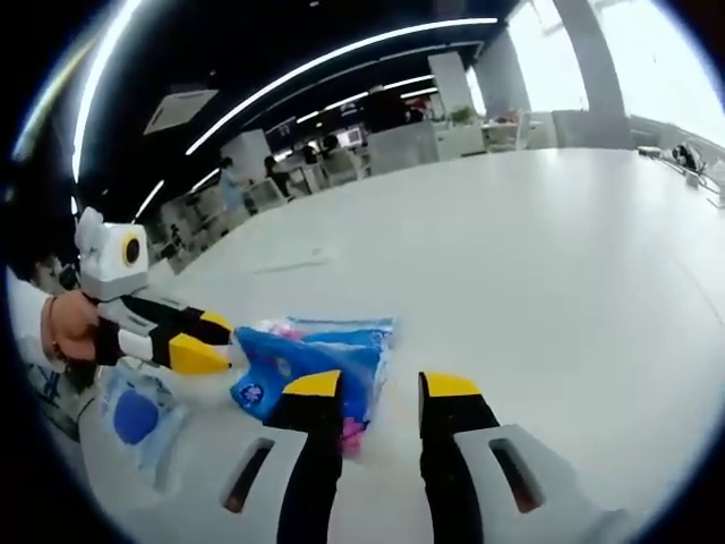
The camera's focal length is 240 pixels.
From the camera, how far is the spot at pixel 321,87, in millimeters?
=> 3942
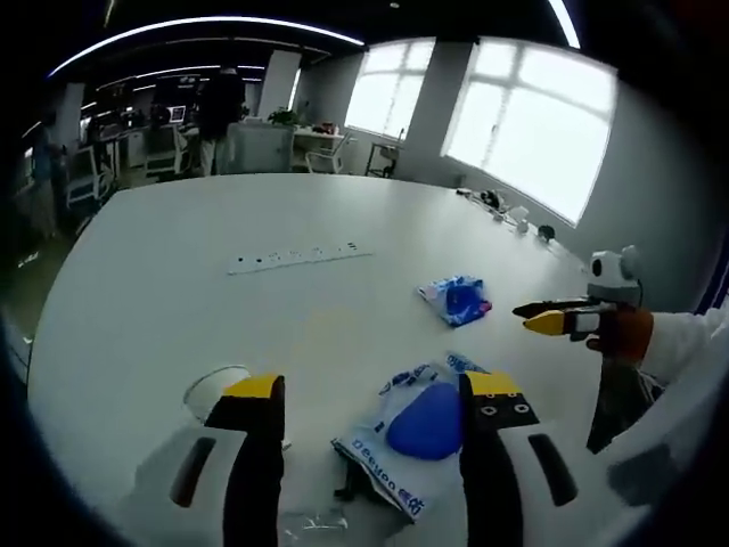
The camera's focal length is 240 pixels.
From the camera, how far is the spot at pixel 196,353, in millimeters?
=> 213
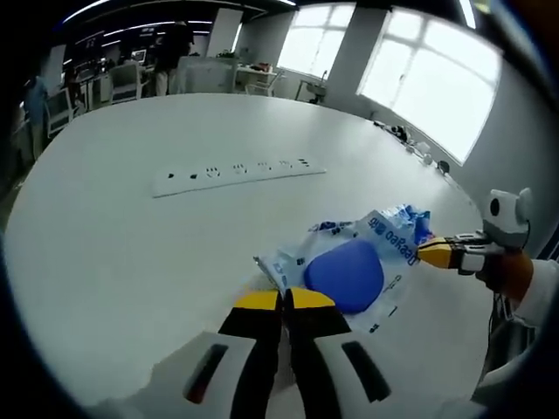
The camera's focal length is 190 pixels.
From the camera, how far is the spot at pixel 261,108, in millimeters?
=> 553
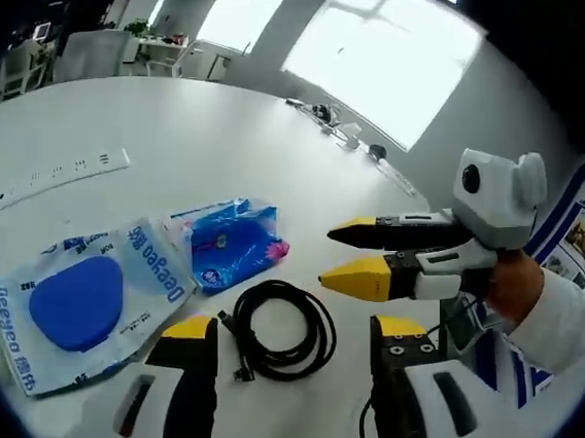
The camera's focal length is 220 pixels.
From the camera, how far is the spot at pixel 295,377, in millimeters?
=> 162
